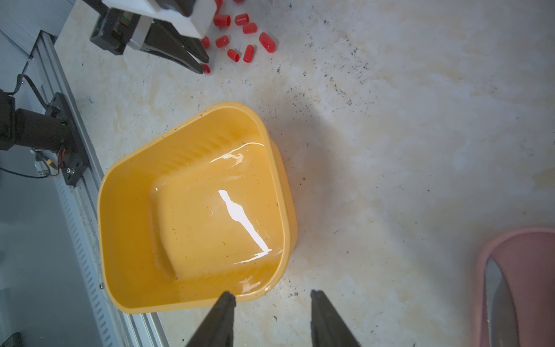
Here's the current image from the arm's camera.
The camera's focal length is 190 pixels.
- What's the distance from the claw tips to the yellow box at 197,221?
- 0.193 m
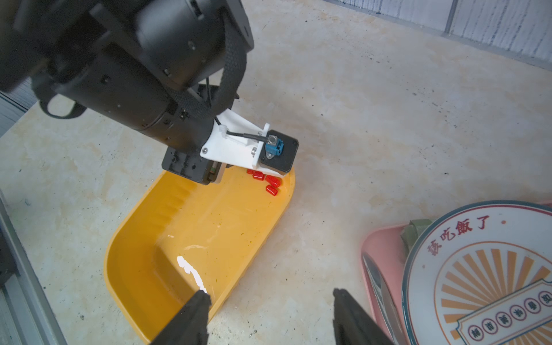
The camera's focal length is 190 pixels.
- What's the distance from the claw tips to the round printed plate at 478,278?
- 0.240 m
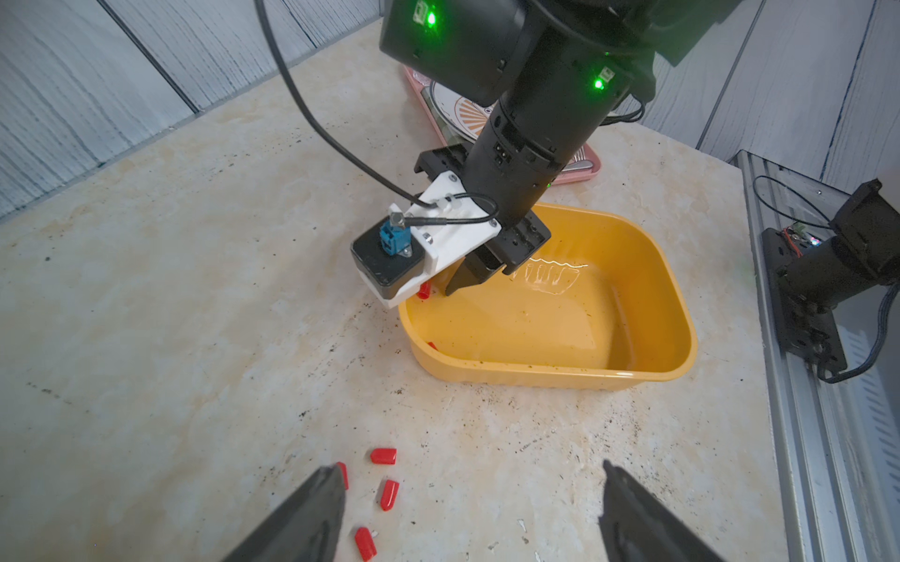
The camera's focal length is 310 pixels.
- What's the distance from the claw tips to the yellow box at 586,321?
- 0.258 m
